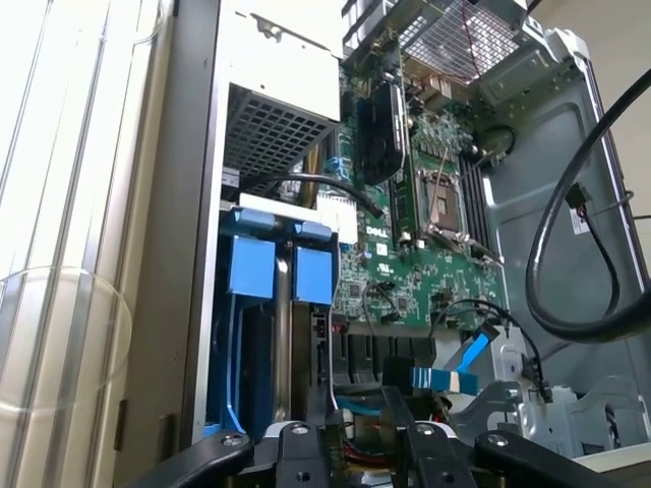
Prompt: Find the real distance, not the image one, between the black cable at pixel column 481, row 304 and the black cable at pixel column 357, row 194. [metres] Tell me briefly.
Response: Just about 0.254m.

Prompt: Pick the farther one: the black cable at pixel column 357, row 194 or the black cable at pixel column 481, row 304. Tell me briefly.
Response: Farther: the black cable at pixel column 481, row 304

